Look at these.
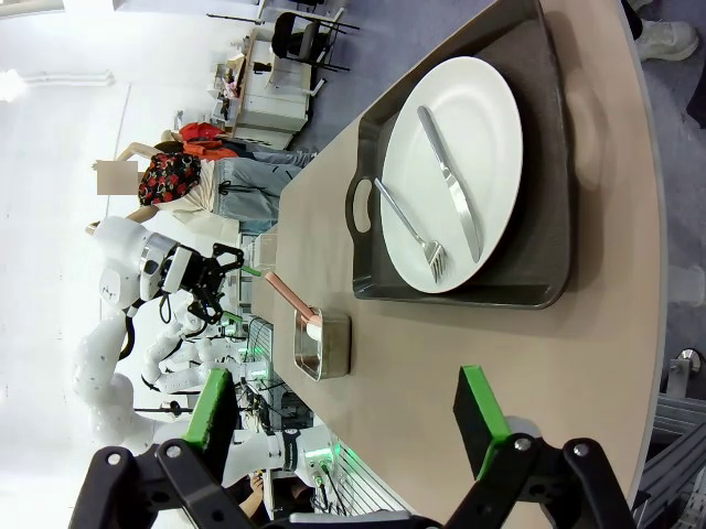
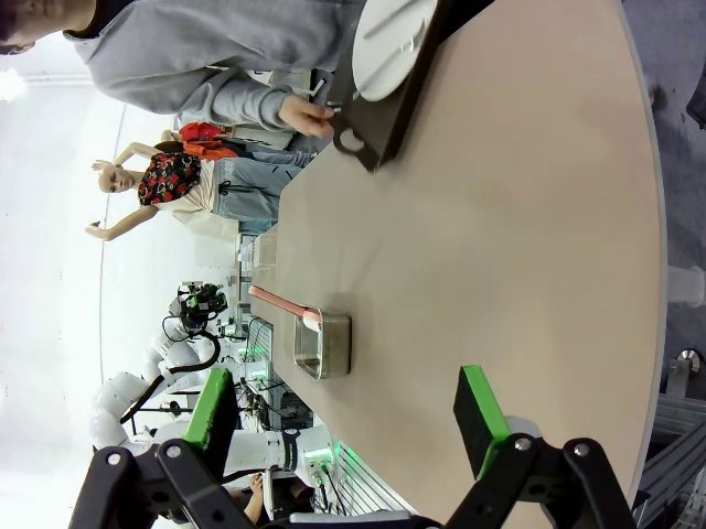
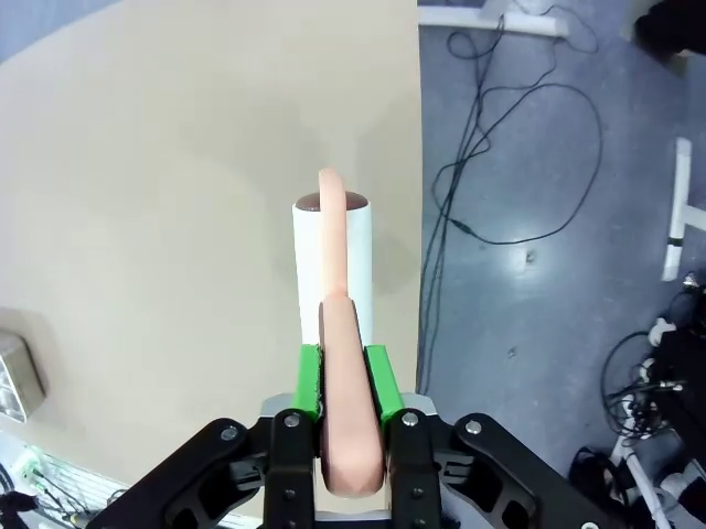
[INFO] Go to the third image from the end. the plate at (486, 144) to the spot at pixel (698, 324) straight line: 923 millimeters
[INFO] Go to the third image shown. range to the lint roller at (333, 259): 180 millimeters
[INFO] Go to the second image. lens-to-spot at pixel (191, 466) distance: 84 millimeters
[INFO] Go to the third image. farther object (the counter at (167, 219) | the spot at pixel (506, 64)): The spot at pixel (506, 64)
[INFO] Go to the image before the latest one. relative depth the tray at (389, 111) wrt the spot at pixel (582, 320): 281 millimeters
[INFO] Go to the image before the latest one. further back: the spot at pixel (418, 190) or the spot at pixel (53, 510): The spot at pixel (53, 510)
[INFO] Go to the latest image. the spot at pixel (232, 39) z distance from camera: 281 millimeters
